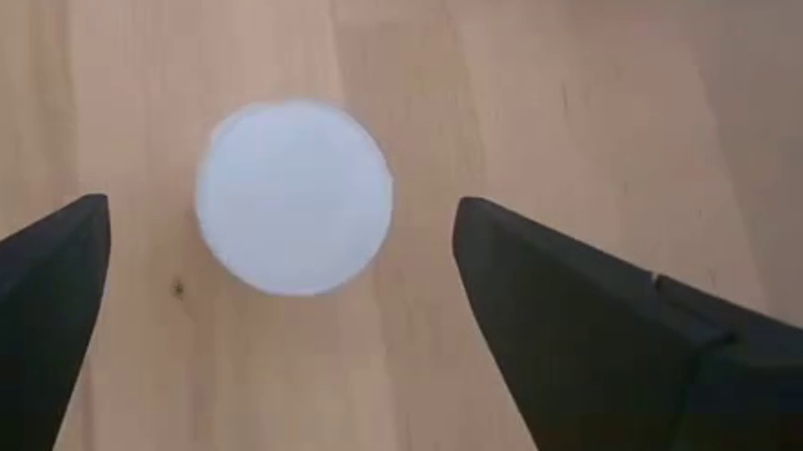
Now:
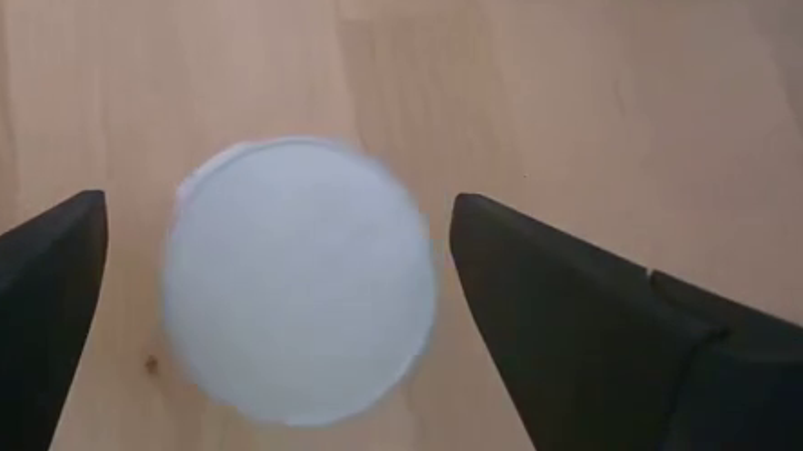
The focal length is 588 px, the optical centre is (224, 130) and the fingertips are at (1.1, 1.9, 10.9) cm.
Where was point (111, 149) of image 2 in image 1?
[150, 121]
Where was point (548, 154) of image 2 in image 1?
[510, 148]
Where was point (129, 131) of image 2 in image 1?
[165, 109]
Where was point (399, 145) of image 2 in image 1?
[385, 134]
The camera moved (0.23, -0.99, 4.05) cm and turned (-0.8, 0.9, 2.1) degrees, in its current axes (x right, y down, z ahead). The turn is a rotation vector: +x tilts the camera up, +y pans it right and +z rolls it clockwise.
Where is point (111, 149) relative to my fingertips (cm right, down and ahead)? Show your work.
In image 1: (150, 121)
Lens distortion: small
With the camera's turn undone = (150, 121) rotated by (0.8, -0.9, -2.1) degrees = (140, 116)
Shift in y = 116 - 149 = -33 px
Pixels from centre = 116 - 130 = -14 px
Depth = (focal length * move down - pixels from centre * move ahead) / shift = (588 * (-0.99) - (-14) * 4.05) / (-33) = (-582.12 - (-56.7)) / (-33) = -525.42 / (-33) = 15.9 cm
Right of the camera = (x - centre x) * depth / focal length = (111 - 224) * 15.9 / 588 = -3.1 cm
Down from the camera = (y - centre y) * depth / focal length = (149 - 130) * 15.9 / 588 = 0.5 cm
Offset = (right, down, depth) - fingertips = (-3.1, 0.5, 15.9) - (1.1, 1.9, 10.9) = (-4.2, -1.4, 5.0) cm
Between the fingers? no
